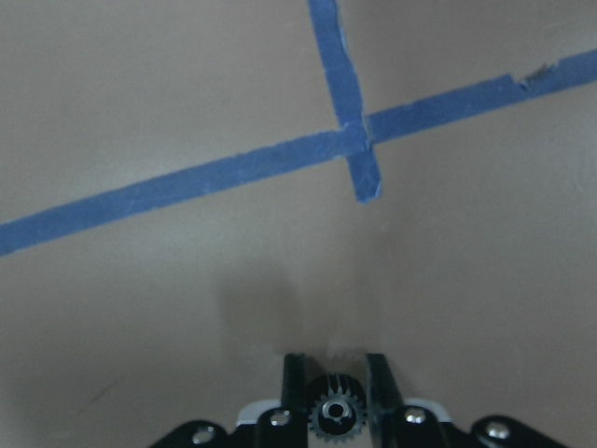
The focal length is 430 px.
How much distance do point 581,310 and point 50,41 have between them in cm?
20.3

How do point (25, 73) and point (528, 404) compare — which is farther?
point (528, 404)

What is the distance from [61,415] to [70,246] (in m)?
0.06

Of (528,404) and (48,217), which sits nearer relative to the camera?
(48,217)

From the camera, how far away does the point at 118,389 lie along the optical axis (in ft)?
0.51

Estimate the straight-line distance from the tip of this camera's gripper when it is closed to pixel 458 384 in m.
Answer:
0.05

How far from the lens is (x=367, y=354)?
155 millimetres

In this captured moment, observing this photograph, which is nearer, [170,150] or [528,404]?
[170,150]

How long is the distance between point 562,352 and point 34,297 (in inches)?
7.51

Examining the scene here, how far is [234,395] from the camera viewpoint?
158 mm

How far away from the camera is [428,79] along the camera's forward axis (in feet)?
0.46

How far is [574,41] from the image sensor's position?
0.14 meters

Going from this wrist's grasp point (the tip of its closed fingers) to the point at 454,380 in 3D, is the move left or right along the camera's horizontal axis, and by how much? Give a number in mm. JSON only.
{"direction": "right", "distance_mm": 45}

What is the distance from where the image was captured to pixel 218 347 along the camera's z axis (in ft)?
0.51

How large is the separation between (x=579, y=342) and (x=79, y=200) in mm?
185

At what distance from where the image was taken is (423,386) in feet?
0.53

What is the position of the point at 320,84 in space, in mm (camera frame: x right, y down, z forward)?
(6, -46, 140)

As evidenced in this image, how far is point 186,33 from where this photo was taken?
0.445ft

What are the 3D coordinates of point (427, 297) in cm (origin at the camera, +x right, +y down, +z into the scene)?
(4.5, 2.6, 15.5)

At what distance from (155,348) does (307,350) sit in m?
0.05

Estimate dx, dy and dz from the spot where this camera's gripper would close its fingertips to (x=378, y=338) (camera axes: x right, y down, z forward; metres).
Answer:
(0.015, -0.017, -0.004)

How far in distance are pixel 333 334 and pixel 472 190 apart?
7.0 cm

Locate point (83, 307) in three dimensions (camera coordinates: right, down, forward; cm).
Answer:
(-7.5, 2.8, 15.0)

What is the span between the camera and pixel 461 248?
0.15m
